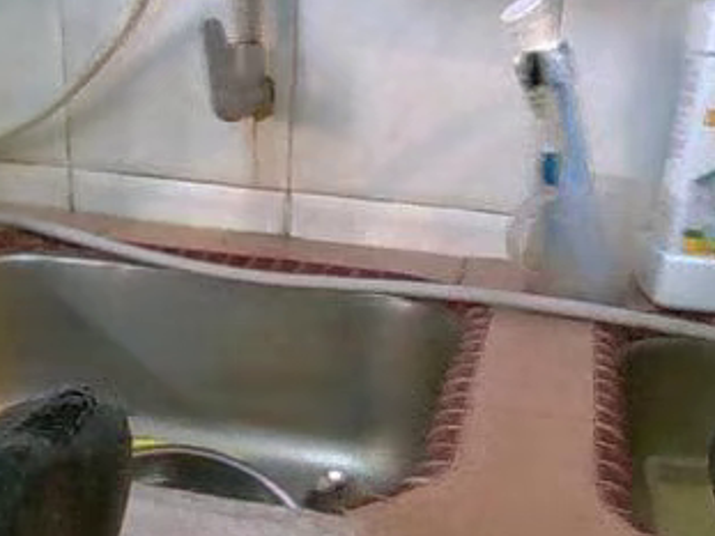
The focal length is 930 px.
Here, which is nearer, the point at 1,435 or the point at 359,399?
the point at 1,435

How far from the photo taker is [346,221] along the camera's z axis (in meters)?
0.741

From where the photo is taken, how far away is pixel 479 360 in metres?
0.521

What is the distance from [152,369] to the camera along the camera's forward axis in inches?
27.79

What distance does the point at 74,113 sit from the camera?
767 millimetres

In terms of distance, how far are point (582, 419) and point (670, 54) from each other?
12.64 inches

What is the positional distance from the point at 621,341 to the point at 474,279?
0.124 meters

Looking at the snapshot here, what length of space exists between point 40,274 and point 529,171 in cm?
37.9

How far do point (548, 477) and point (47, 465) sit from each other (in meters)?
0.343

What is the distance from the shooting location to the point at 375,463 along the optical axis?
65.6 cm

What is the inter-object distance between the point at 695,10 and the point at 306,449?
40.0 centimetres

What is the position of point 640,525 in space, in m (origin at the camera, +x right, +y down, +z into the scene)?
(0.112, 0.102, 0.358)

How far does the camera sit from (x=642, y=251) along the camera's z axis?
61.9 cm

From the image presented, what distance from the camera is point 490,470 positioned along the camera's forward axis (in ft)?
1.285

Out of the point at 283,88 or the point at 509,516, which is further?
the point at 283,88

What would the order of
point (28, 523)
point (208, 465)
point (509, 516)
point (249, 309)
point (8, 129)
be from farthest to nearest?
1. point (8, 129)
2. point (249, 309)
3. point (208, 465)
4. point (509, 516)
5. point (28, 523)

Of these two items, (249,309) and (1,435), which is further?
(249,309)

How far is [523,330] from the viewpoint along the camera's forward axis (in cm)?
57.1

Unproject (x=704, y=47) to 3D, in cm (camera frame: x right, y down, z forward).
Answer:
(21.2, -13.4, 58.4)

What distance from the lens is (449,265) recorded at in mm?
699

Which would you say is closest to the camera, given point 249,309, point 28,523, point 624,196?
point 28,523

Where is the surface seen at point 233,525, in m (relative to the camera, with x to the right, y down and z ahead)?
(-0.043, 0.088, 0.307)

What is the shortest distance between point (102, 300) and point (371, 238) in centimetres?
21.5
